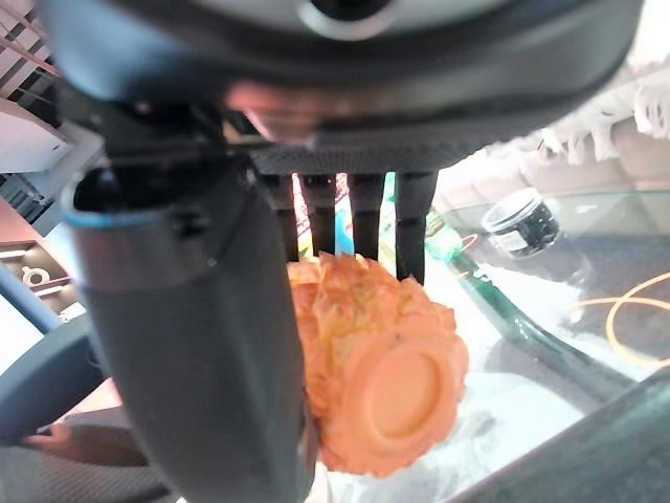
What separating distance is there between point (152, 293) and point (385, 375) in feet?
0.22

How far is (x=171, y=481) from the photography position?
0.212 ft

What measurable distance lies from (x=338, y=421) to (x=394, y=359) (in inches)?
0.94

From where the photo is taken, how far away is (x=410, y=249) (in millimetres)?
125

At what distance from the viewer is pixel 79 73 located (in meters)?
0.05

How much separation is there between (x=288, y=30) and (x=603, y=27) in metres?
0.04

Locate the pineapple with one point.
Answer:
[377,367]

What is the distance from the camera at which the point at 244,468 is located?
0.07 m

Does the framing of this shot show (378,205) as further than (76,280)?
Yes

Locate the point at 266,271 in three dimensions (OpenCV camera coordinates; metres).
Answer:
(-0.013, 0.002, 0.064)

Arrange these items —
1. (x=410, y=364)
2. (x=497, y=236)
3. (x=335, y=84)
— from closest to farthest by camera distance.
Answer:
(x=335, y=84) → (x=410, y=364) → (x=497, y=236)

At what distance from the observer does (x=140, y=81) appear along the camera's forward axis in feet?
0.15

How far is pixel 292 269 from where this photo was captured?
11.5cm

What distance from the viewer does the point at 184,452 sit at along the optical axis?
0.204 ft

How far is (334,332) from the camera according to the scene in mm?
93

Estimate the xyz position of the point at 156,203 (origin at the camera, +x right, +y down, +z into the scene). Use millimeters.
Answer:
(-27, -9, 48)

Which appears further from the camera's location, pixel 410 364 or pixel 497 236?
pixel 497 236
